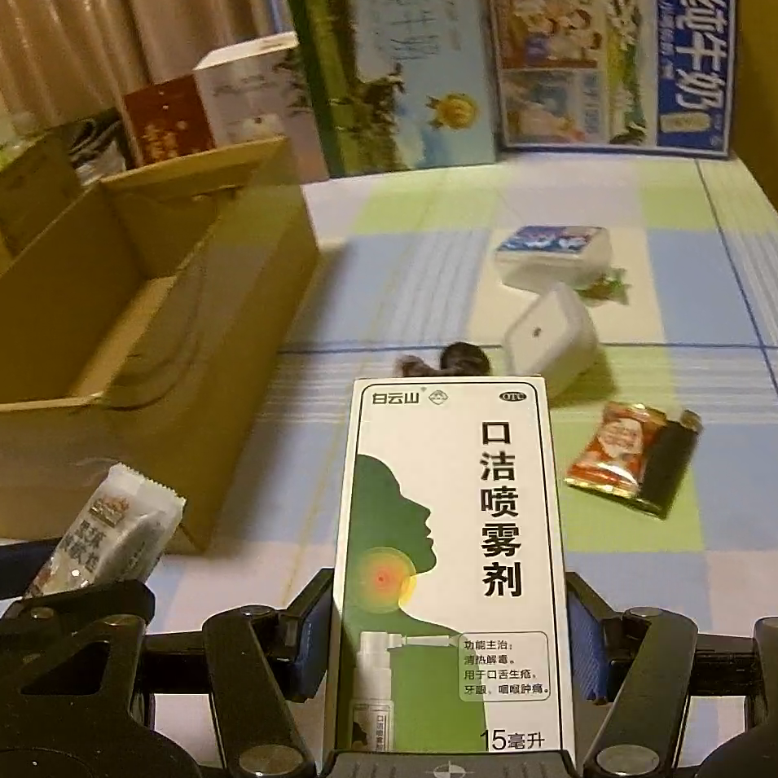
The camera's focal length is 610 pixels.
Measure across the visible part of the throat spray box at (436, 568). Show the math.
True size ≈ 4.9 cm
Edges: (336, 568), (562, 568)
Apparent size = 562 - 336 = 226 px
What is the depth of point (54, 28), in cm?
125.5
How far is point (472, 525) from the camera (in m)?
0.136
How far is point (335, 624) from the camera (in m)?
0.124
